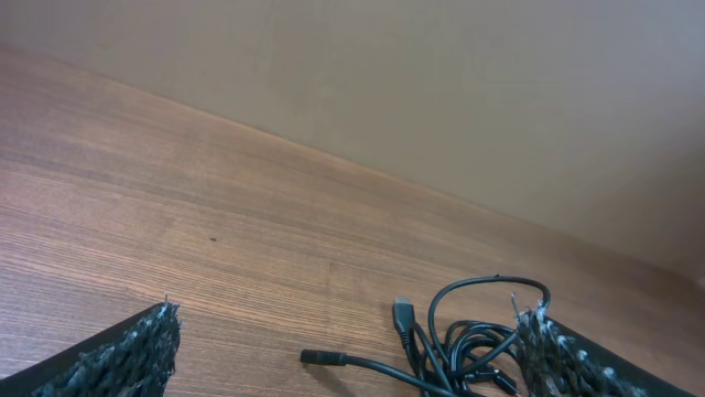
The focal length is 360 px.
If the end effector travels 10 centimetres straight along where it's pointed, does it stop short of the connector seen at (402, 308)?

yes

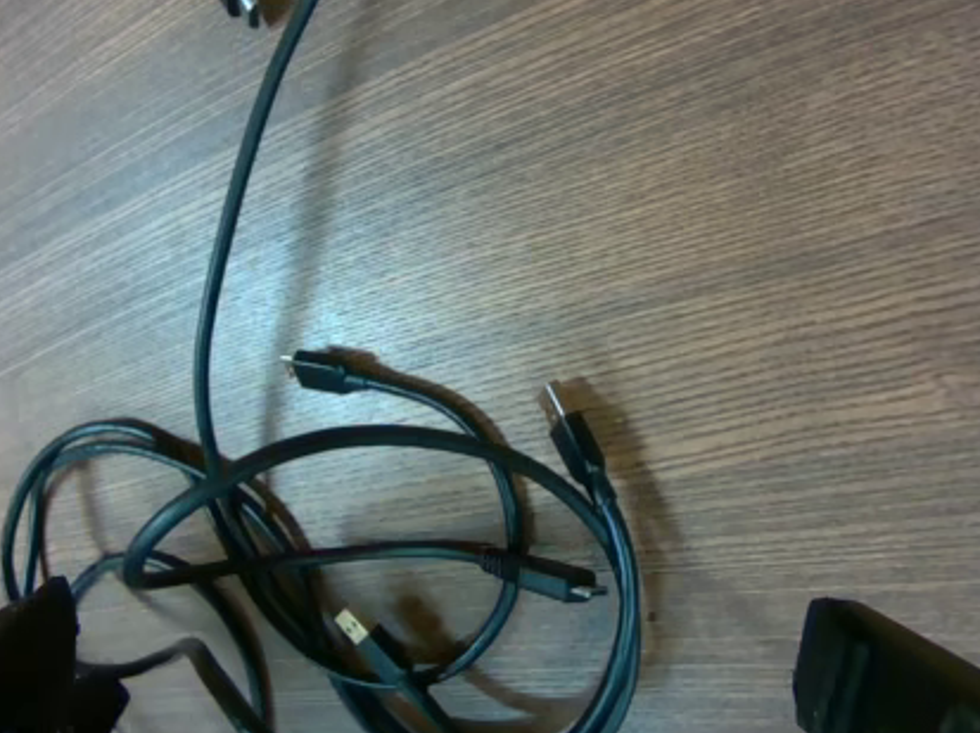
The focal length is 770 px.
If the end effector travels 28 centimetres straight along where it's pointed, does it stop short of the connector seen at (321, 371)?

no

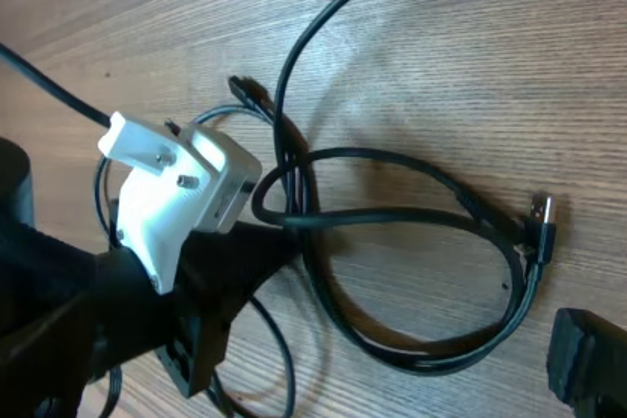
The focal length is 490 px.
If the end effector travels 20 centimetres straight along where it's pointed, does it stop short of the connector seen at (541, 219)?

no

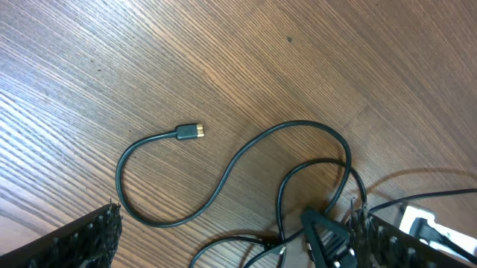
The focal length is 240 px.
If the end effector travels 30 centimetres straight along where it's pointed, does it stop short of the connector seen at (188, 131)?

no

